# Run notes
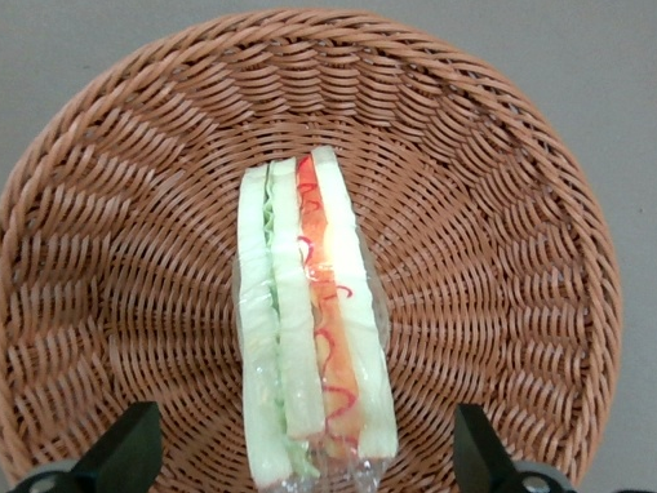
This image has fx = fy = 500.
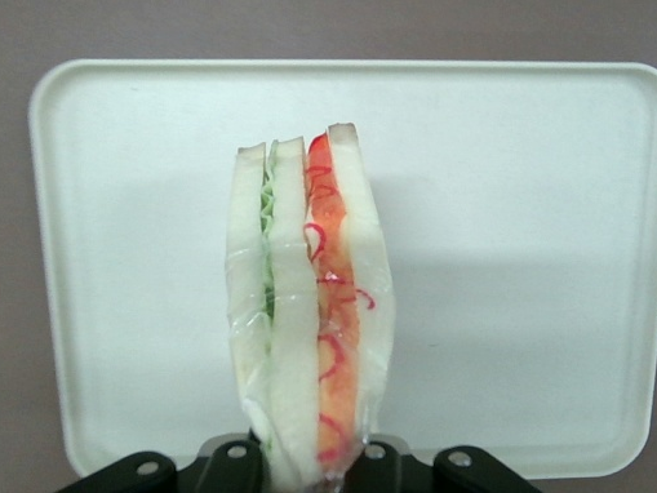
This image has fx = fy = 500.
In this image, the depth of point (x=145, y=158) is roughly 301 mm.
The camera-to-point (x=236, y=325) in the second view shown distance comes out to 140 mm.
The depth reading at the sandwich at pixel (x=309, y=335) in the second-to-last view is 176 mm.
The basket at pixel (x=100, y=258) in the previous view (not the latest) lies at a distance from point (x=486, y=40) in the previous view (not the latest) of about 240 mm.
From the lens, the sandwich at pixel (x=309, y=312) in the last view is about 137 mm away.
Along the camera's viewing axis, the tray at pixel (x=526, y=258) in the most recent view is 311 mm out.
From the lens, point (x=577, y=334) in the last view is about 319 mm away.
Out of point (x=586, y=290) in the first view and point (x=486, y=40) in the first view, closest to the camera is point (x=586, y=290) in the first view.
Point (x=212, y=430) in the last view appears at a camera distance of 328 mm.
